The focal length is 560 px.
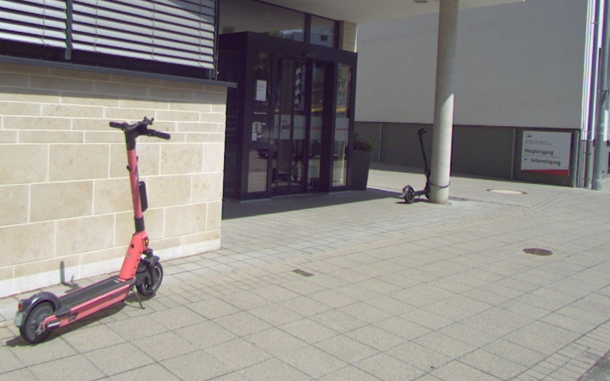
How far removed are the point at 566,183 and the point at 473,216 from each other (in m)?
7.10

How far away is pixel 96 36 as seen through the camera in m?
4.03

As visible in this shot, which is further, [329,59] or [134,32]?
[329,59]

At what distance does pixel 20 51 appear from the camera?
359 centimetres

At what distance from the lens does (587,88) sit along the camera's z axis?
46.5 feet

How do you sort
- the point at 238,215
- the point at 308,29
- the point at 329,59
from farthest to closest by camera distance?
the point at 308,29
the point at 329,59
the point at 238,215

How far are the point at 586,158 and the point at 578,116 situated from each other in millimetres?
1043

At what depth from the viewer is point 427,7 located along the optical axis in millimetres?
10607

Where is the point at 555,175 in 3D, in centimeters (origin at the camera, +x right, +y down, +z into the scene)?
(604, -41, 1490)

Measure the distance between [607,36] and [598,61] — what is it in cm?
122

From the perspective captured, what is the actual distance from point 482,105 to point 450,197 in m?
7.28

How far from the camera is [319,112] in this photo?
10.0 m

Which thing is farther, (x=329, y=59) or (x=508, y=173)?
(x=508, y=173)

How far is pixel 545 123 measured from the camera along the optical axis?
49.1 ft

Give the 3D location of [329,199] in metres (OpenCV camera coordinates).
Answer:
(0.37, 0.13, 9.22)

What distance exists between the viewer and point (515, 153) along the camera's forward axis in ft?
51.6

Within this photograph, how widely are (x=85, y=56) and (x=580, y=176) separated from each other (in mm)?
13127

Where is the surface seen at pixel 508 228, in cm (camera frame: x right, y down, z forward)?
(254, 44, 774)

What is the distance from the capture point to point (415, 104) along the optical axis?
60.7 ft

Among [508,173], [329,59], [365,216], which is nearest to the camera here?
[365,216]

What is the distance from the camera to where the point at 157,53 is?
14.9 feet

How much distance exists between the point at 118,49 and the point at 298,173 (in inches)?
273

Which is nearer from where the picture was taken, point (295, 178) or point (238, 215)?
point (238, 215)
